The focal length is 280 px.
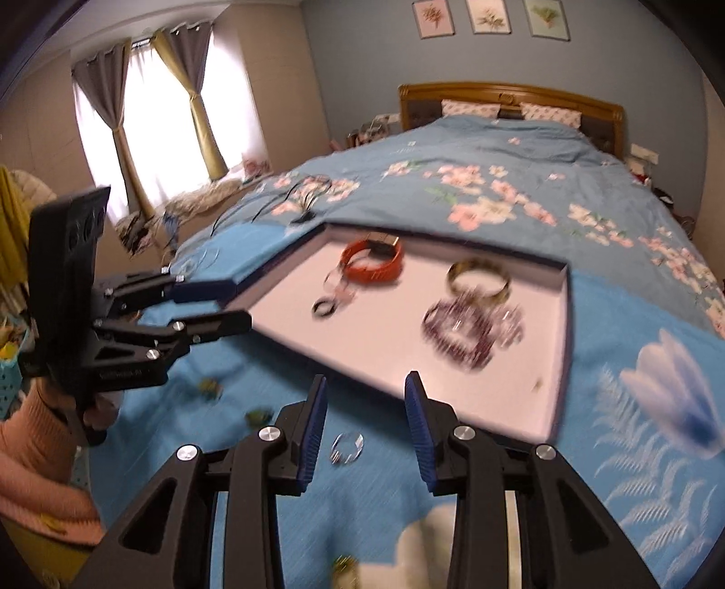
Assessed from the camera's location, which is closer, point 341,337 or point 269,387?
point 269,387

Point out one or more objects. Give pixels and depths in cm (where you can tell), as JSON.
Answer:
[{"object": "silver ring", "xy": [347, 449]}, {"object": "tray", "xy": [564, 345], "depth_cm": 16.1}, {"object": "pink sleeve", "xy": [32, 453]}]

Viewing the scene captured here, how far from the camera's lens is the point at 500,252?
248 millimetres

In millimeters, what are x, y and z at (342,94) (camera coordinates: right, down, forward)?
(-211, -2154, 2103)

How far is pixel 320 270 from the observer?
31.5cm

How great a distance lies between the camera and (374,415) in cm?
17.4

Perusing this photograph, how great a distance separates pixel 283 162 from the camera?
2.25 m

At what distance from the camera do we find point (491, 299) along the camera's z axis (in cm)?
22.4

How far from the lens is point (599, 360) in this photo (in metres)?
0.16

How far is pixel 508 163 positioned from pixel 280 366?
1.01m

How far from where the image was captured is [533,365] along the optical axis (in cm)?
17.5

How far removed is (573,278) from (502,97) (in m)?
2.04

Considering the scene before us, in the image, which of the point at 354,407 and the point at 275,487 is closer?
the point at 275,487

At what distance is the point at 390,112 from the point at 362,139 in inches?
15.09

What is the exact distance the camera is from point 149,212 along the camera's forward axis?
64.82 inches

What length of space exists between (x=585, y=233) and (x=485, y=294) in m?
0.46

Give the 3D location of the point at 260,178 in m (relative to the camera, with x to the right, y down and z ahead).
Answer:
(-0.929, -1.214, 2.168)

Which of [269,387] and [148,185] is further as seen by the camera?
[148,185]
